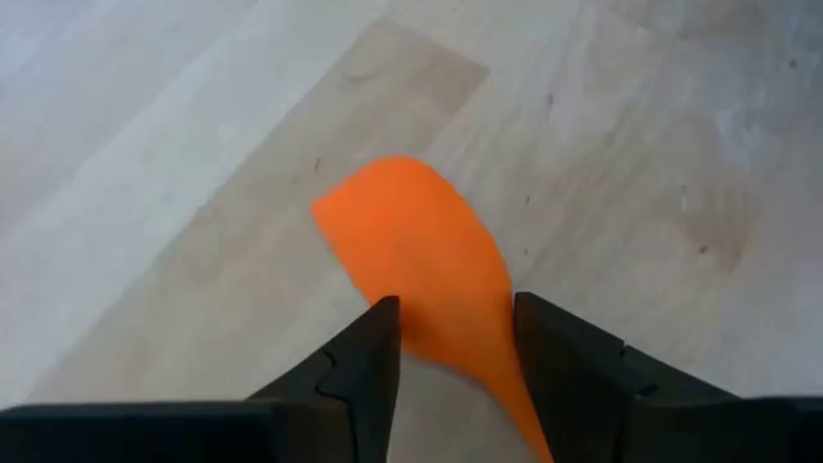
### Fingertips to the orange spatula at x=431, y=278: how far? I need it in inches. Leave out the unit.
0.4

